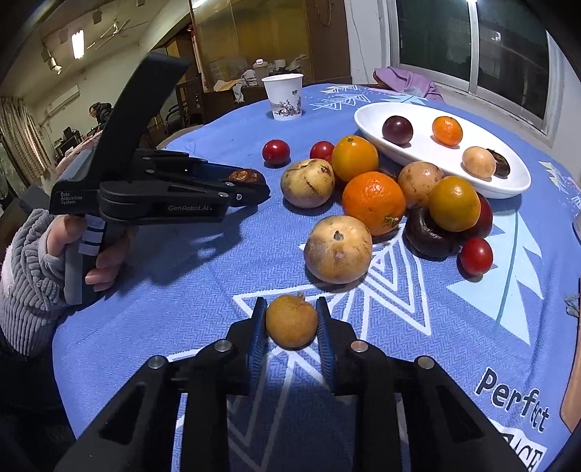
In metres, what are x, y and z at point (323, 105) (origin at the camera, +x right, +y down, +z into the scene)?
(0.067, -0.302, 0.404)

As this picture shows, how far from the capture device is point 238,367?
0.221 ft

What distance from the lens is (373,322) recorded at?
11.9cm

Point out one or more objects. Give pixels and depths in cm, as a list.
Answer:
- white plate (367, 116): 26.6 cm
- small brown fruit (291, 321): 10.4 cm

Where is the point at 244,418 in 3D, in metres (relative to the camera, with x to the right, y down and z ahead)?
(-0.024, 0.085, 0.086)

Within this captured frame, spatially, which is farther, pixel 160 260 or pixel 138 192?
pixel 160 260

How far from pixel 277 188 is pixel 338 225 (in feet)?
0.339

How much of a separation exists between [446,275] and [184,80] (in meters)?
4.446

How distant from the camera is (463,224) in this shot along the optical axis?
0.112 metres

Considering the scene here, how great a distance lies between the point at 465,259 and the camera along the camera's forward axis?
12.2cm

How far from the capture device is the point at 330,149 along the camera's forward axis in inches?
8.24

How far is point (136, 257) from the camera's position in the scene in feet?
0.575

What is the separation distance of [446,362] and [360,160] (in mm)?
146

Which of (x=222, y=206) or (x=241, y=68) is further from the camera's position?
(x=241, y=68)

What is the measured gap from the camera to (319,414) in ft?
0.283

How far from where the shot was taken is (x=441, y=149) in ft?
0.761

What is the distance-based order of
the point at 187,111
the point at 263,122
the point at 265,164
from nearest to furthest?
1. the point at 265,164
2. the point at 263,122
3. the point at 187,111

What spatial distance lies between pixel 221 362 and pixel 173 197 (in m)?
0.092
